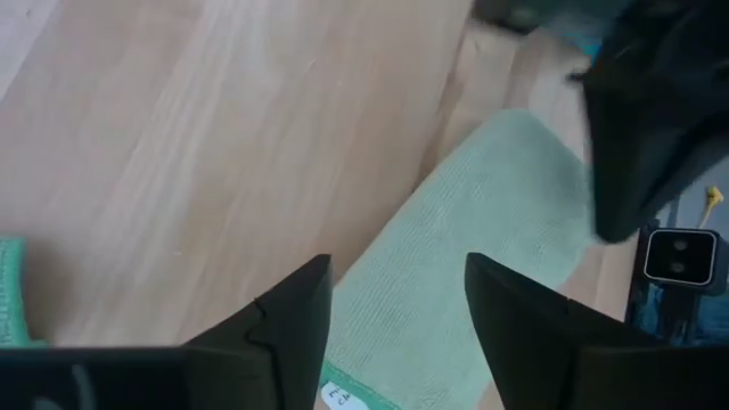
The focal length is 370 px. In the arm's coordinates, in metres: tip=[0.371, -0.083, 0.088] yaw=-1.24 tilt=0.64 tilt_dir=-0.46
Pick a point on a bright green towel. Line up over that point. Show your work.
Bright green towel: at (391, 290)
Going straight down, the gripper lands at: (305, 258)
Offset right in the picture ≈ 0.040 m
Offset up in the picture ≈ -0.017 m
Picture right, in the arm's axes = (cos(yaw), sin(yaw)) = (cos(-1.24), sin(-1.24)) = (0.325, -0.946)
Picture up, in the arm's axes = (-sin(yaw), cos(yaw)) = (0.946, 0.325)
Move = offset right × picture right + offset up × picture up = 0.040 × (0.325, -0.946) + (-0.017) × (0.946, 0.325) = (-0.003, -0.043) m
Target = tip + move = (0.371, -0.083) + (-0.003, -0.043) = (0.368, -0.126) m
Distance to move = √((-0.003)² + (-0.043)²) = 0.043 m
Lined up before moving (within 0.02 m)? 0.043 ≥ 0.02, so no
